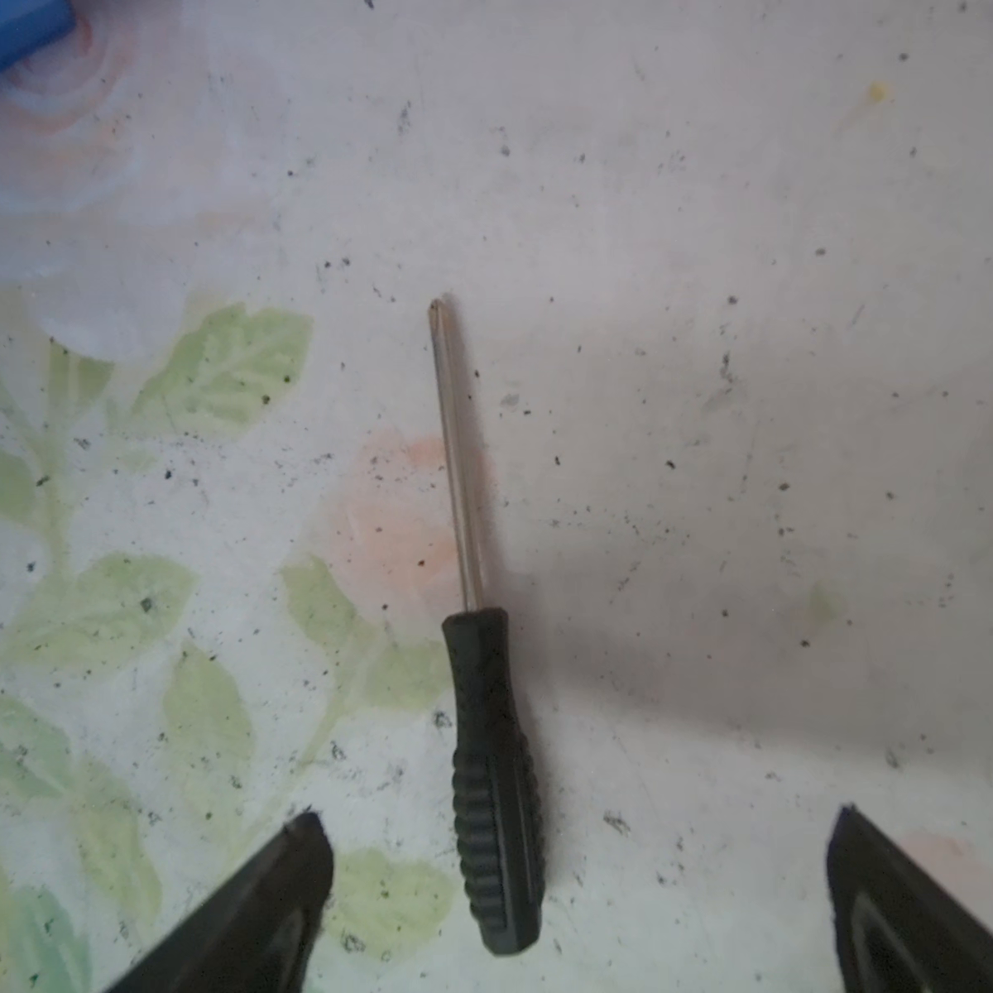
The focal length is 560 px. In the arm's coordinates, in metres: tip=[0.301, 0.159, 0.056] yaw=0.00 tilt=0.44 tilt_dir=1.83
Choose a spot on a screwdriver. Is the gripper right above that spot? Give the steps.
Screwdriver: at (493, 774)
Going straight down, the gripper lands at: (593, 723)
Error right in the image ≈ -0.022 m
Error up in the image ≈ -0.006 m
Image right, in the arm's axes = (cos(yaw), sin(yaw)) = (cos(0.00), sin(0.00)) = (1.000, 0.000)
Image up, in the arm's axes = (-sin(yaw), cos(yaw)) = (0.000, 1.000)
Move = error right × image right + error up × image up = -0.022 × (1.000, 0.000) + (-0.006) × (0.000, 1.000) = (-0.022, -0.006) m
Target = tip + move = (0.301, 0.159) + (-0.022, -0.006) = (0.279, 0.153) m
Distance to move = √((-0.022)² + (-0.006)²) = 0.023 m
Lined up (within 0.02 m)? 0.023 ≥ 0.02, so no
